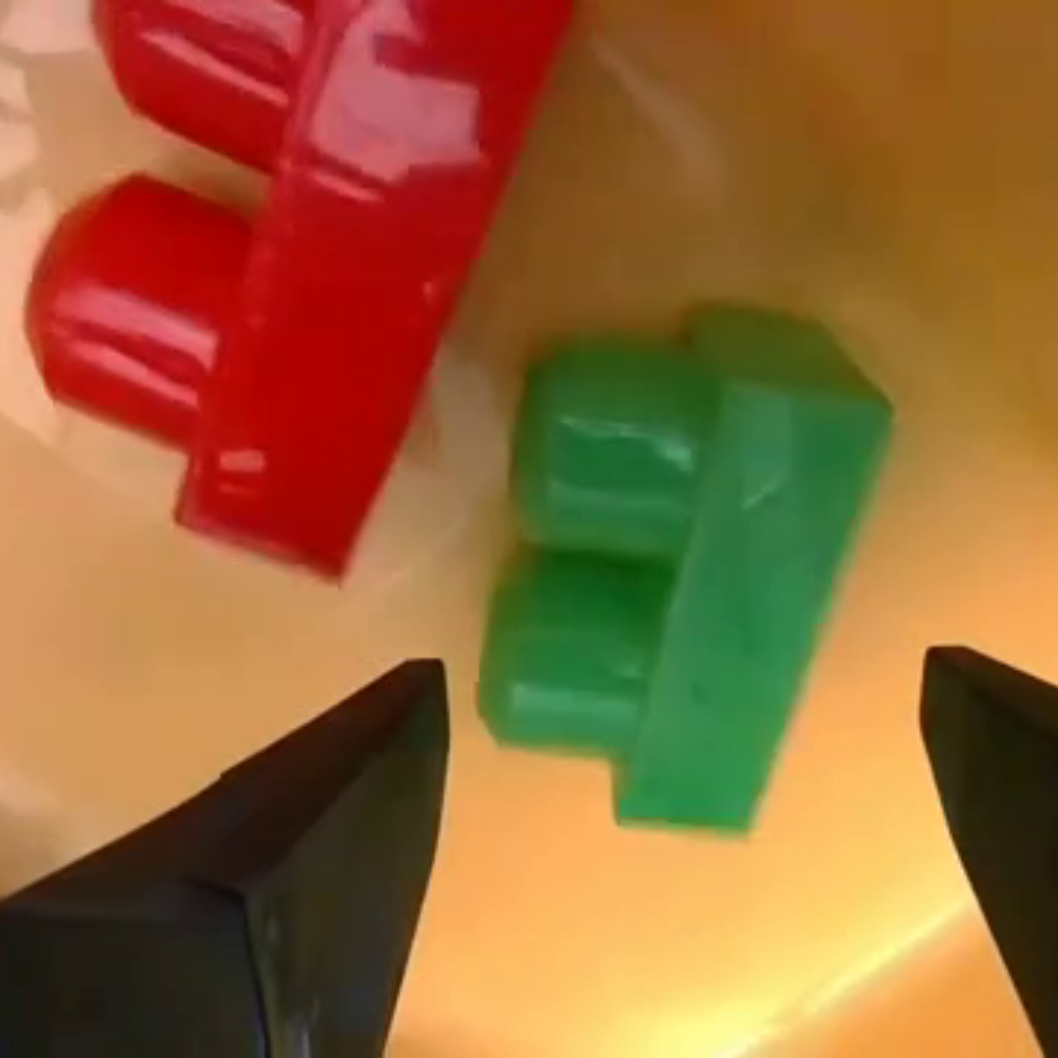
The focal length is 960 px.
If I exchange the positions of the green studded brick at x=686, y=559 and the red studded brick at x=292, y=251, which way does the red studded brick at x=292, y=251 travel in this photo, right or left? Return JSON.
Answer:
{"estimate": "right"}
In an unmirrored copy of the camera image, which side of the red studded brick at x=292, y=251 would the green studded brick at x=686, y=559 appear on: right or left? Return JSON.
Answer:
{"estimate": "right"}
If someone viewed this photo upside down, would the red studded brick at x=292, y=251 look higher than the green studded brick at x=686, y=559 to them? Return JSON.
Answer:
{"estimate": "no"}
